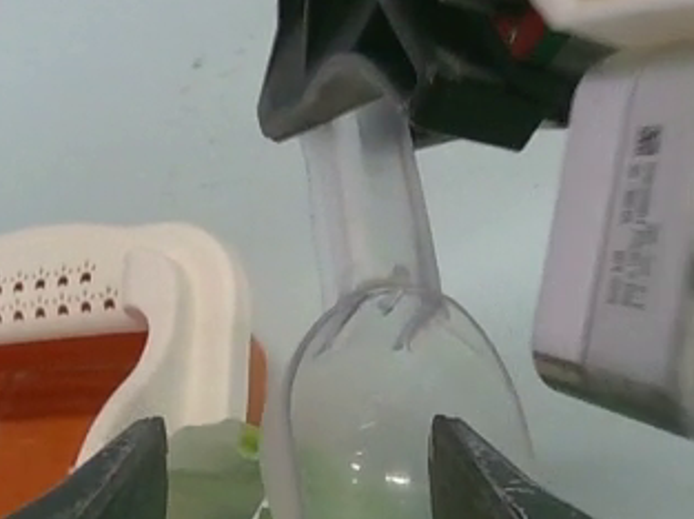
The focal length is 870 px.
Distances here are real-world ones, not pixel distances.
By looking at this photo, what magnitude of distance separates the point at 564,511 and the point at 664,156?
1.68 inches

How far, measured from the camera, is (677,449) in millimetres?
425

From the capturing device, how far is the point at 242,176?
0.59 meters

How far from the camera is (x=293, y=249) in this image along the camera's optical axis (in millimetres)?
555

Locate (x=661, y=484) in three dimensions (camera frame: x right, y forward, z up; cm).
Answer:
(15.2, 42.0, -11.0)

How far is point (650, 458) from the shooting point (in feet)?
1.40

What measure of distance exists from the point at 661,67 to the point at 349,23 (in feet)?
0.33

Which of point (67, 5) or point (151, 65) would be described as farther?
point (67, 5)

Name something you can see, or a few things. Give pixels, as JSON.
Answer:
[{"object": "scoop bowl", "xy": [389, 506]}]

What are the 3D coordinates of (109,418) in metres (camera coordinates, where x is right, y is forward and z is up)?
(-0.104, 0.371, -0.070)

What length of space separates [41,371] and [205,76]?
0.24m

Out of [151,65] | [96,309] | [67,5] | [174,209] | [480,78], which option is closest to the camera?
[480,78]

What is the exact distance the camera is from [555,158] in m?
0.51

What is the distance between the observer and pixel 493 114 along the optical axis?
14.5 centimetres

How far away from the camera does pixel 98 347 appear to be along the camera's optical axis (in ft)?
1.65

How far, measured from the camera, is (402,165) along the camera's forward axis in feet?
0.70

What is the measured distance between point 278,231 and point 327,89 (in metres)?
0.36

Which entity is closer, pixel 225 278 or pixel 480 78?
pixel 480 78
